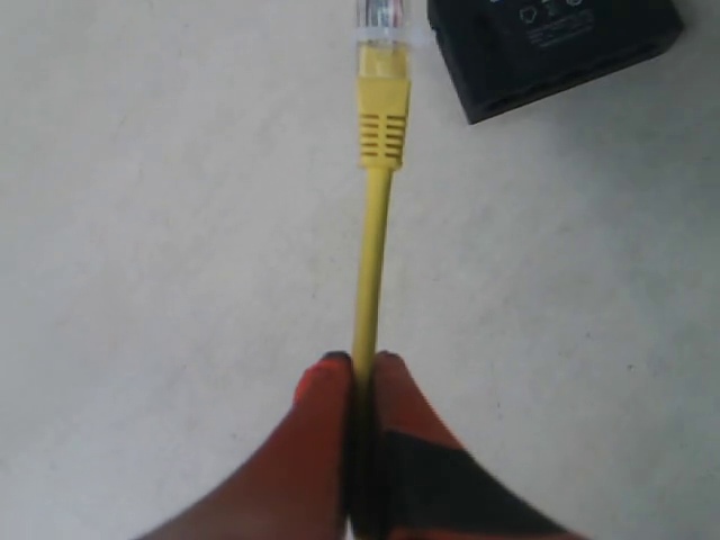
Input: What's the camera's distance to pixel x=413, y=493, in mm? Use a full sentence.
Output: Relative to the camera, pixel x=413, y=493 sits at a depth of 69 millimeters.
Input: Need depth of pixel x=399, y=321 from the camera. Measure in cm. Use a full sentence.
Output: In this image, the depth of pixel x=399, y=321 is roughly 22.8 centimeters.
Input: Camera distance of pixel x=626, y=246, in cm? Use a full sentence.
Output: The distance between the lens and pixel x=626, y=246 is 22.1 centimeters.
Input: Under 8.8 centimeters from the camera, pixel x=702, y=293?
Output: nope
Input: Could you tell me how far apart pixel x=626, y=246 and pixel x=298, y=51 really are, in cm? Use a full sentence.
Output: Measured in 3D, the distance from pixel x=626, y=246 to pixel x=298, y=51 is 16.2 centimeters.
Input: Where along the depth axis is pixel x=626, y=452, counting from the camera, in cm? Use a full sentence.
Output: From where the picture was taken, pixel x=626, y=452 is about 21.2 centimeters away.
